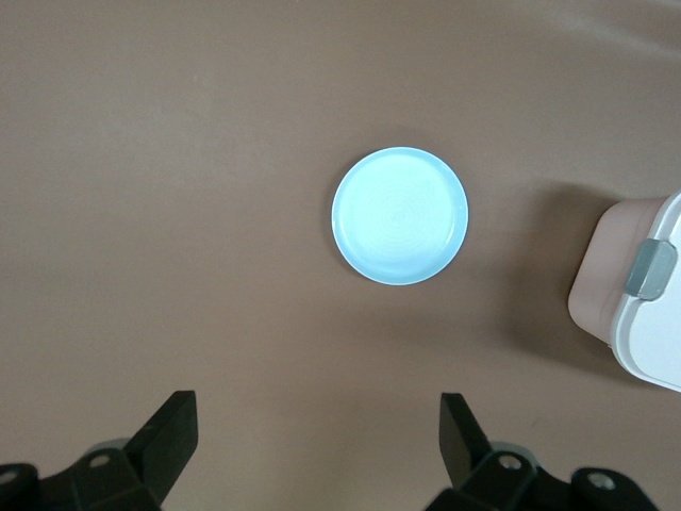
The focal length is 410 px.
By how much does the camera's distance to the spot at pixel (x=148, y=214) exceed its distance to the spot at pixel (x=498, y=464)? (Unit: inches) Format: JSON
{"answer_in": 17.8}
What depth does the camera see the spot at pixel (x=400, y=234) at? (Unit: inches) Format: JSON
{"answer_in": 22.7}
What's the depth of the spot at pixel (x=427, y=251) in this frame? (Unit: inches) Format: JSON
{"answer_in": 22.9}
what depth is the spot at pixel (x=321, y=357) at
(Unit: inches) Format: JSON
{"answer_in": 23.7}
